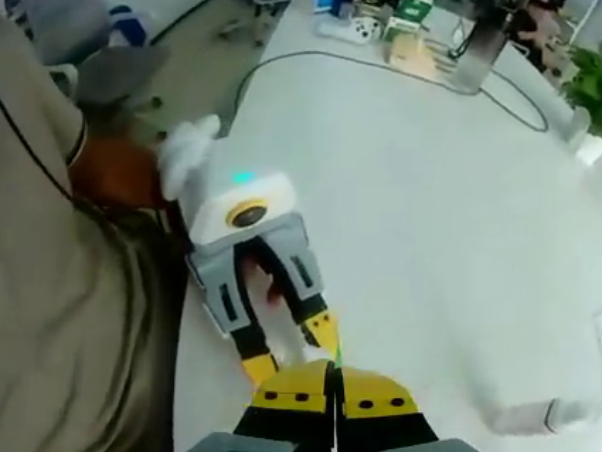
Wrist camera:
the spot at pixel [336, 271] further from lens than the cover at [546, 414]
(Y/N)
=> Y.
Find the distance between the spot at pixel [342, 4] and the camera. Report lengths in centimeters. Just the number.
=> 67.1
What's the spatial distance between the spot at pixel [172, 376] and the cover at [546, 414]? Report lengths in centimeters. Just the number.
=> 33.3
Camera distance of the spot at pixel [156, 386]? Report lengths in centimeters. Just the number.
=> 22.4
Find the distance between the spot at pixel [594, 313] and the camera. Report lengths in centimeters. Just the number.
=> 29.9
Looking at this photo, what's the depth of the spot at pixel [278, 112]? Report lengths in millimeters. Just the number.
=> 414
